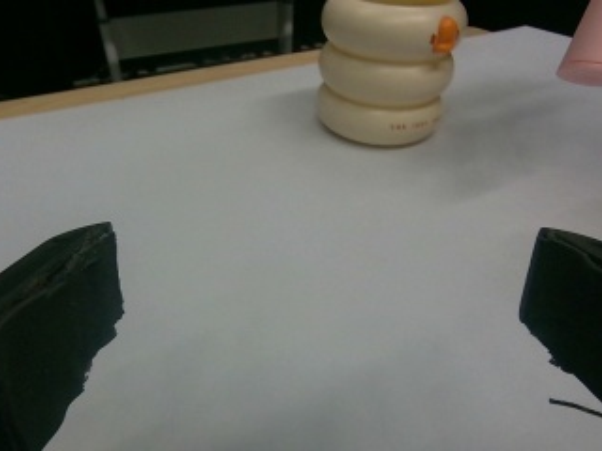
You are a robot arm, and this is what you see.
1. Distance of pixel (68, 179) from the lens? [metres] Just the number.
0.272
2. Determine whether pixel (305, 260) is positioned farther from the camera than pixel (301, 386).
Yes
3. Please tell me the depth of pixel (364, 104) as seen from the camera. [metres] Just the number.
0.303
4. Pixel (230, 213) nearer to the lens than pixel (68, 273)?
No
